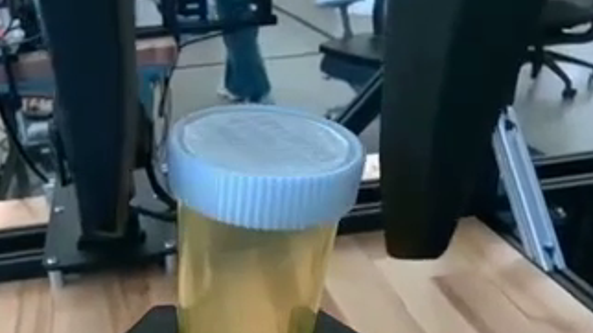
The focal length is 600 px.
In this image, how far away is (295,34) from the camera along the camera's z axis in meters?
4.704

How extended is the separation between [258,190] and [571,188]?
2.077 feet

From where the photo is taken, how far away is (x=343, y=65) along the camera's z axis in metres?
3.133

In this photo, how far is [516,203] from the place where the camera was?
0.578 meters

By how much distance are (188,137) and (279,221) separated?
17 millimetres

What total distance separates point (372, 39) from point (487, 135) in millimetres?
3265

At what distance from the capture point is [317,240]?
83 mm

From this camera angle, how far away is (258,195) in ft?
0.244

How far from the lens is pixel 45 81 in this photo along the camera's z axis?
4.603 feet

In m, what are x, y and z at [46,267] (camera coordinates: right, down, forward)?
(-0.223, 0.089, 0.500)

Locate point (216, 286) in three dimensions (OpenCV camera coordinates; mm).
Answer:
(-11, 17, 83)

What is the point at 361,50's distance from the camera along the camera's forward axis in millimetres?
3080

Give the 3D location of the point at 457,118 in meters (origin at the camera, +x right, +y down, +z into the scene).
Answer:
(0.022, -0.006, 0.090)

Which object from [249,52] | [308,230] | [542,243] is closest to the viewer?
[308,230]

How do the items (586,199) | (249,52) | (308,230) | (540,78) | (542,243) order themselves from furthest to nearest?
(540,78) > (586,199) > (542,243) > (249,52) > (308,230)

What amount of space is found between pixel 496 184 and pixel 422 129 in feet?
1.816

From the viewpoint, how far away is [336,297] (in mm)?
502

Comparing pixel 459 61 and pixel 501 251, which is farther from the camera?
pixel 501 251

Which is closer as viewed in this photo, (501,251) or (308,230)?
(308,230)

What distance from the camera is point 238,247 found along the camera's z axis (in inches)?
3.13

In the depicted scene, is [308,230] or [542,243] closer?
[308,230]

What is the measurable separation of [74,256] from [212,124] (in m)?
0.474
